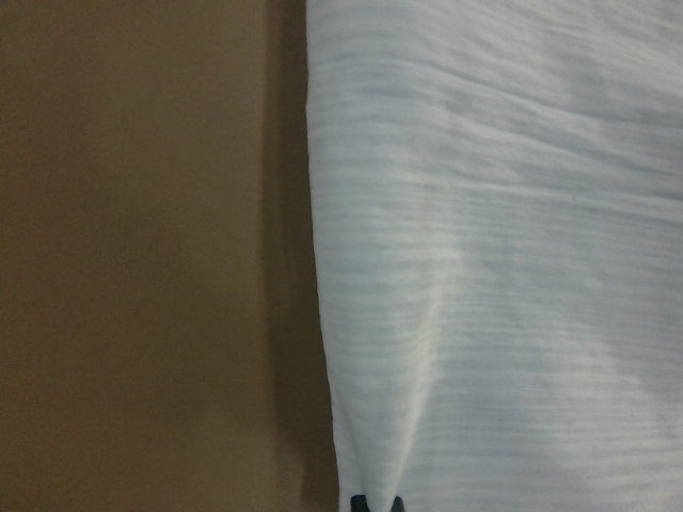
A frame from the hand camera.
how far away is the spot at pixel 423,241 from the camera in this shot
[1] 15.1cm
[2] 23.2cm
1
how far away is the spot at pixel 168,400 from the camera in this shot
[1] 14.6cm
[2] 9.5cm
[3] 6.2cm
1
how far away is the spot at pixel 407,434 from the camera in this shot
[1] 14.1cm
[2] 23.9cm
1
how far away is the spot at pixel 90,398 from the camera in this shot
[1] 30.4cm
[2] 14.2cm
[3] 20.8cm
2
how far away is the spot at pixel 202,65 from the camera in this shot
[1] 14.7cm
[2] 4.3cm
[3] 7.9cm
1
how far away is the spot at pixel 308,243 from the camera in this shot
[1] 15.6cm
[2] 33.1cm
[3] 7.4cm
1
